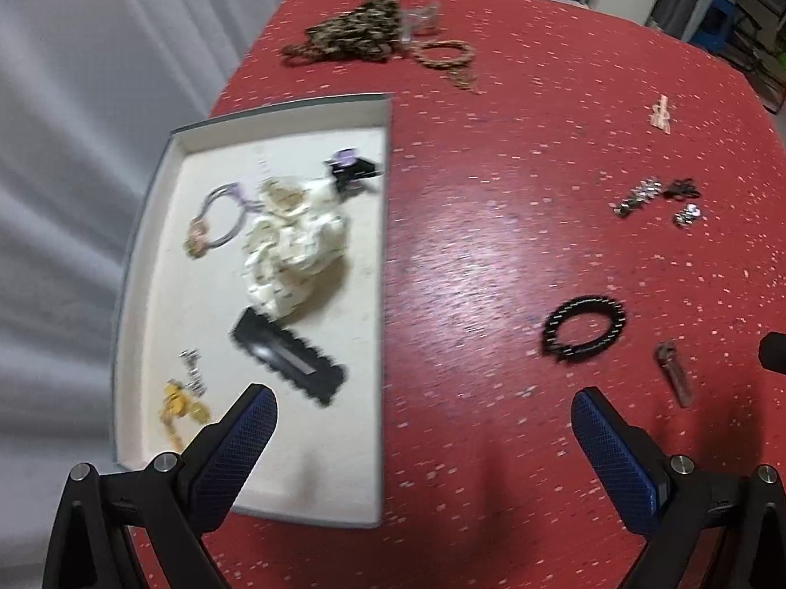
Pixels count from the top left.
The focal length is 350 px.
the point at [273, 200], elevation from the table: 4 centimetres
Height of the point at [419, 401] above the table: 0 centimetres
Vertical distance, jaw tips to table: 8 centimetres
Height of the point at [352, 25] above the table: 3 centimetres
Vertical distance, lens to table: 22 centimetres
